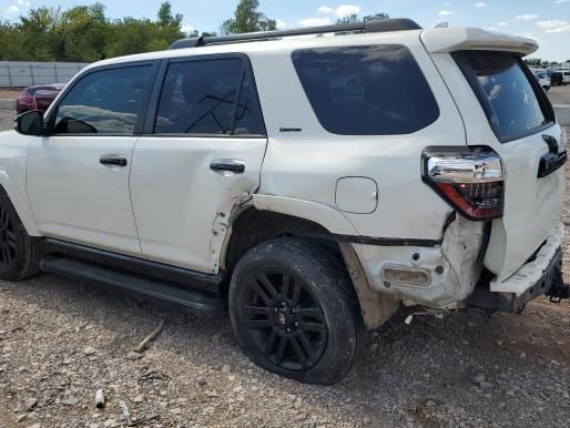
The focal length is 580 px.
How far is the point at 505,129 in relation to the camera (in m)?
2.91

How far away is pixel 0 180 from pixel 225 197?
7.86 feet

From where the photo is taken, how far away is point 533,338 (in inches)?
150

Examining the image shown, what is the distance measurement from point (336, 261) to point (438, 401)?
0.93 metres

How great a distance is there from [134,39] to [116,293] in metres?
76.5

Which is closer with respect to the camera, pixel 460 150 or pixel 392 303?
pixel 460 150

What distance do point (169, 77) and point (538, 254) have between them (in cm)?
250

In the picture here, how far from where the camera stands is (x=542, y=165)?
3024 mm

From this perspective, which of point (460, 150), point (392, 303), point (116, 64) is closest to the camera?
point (460, 150)

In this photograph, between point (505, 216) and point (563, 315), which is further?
point (563, 315)

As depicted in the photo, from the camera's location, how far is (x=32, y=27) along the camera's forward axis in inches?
2783

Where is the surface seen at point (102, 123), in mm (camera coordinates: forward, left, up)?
(4085, 1282, 636)

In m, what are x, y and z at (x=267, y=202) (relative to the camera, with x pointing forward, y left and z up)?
(3.13, 0.09, 0.06)

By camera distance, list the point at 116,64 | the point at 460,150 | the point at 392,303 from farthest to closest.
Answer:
the point at 116,64, the point at 392,303, the point at 460,150

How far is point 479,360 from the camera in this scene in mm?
3540

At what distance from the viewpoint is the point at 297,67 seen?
3213mm

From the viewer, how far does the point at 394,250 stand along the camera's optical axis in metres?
2.80

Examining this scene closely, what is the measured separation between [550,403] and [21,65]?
56.3 m

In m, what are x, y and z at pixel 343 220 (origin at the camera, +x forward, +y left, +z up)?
(2.89, -0.29, -0.03)

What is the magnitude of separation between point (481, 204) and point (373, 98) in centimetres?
77

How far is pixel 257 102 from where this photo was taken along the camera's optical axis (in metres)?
3.31

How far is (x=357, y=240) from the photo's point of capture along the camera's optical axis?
113 inches

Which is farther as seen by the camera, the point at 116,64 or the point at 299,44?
the point at 116,64
